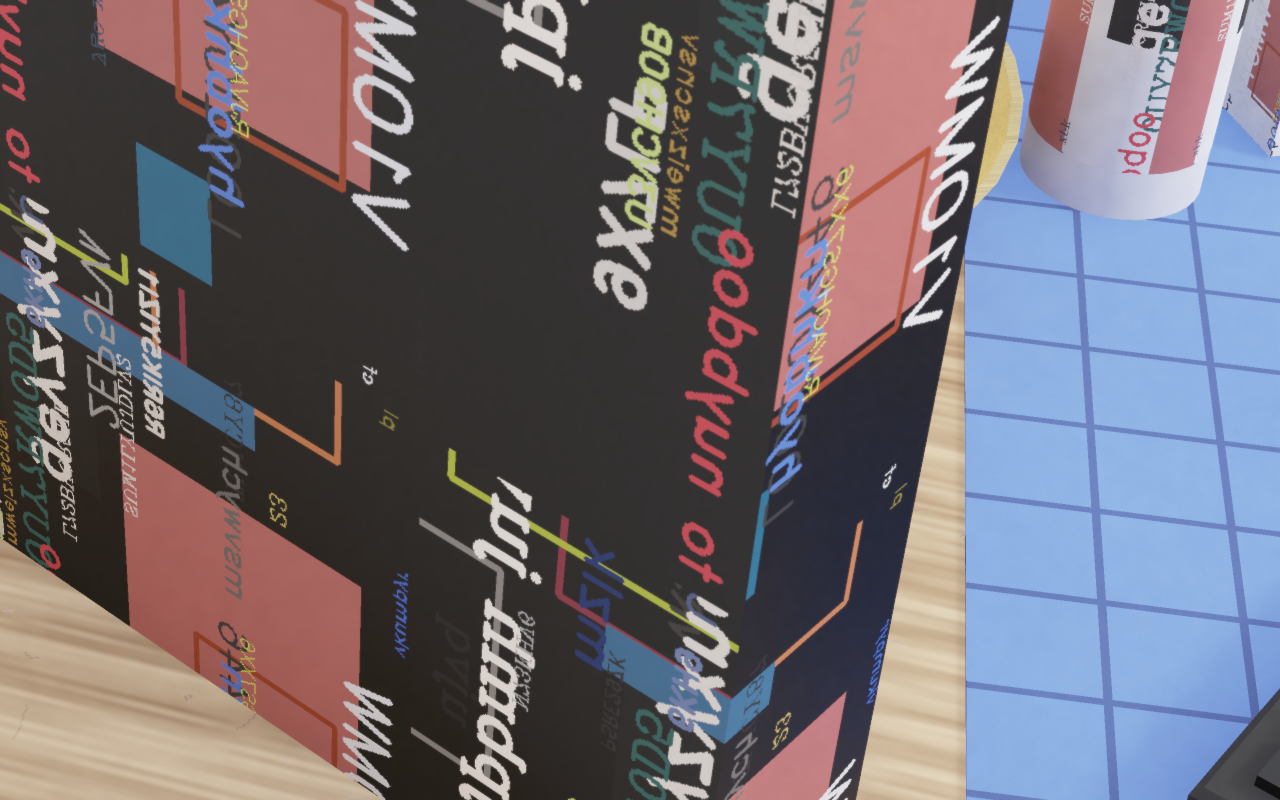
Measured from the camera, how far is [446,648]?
481 millimetres

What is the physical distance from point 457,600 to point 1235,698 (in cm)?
19.0

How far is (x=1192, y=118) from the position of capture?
0.69m

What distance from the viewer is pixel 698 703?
1.446ft

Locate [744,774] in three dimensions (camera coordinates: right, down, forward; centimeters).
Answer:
(1.8, 6.6, 45.6)

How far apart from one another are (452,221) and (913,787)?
18.0cm

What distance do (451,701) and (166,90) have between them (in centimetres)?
12.6

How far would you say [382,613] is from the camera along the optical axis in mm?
489

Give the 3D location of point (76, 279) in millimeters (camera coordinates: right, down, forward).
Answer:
(-110, -24, 503)

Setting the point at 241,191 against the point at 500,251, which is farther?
the point at 241,191

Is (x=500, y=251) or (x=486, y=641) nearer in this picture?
(x=500, y=251)

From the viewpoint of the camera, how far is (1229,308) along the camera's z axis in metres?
0.68

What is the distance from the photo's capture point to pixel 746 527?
1.353 feet

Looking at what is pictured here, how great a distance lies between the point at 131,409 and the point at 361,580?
2.47 inches

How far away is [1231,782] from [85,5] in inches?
10.72

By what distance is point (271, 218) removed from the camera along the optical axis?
455 millimetres

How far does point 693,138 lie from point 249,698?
205 mm

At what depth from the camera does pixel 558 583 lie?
1.477ft

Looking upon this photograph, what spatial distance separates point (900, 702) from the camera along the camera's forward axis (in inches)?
21.87

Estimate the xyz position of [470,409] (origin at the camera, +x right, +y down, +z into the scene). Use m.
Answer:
(-0.029, 0.002, 0.444)
